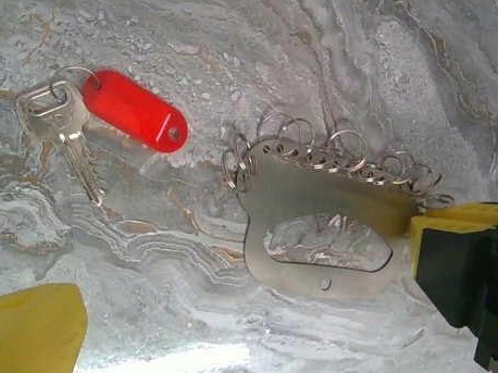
Question: Cropping away the half of the image with the red tag at [126, 106], which half would be kept, right or left?
Answer: right

Question: Relative to the key at [49, 120], is the camera's pointing error a rightward one?
Answer: yes

Question: Using pixel coordinates with the origin at the top-left corner, does the red tag at [126, 106] have a smaller x value than the key at [49, 120]?
Answer: no

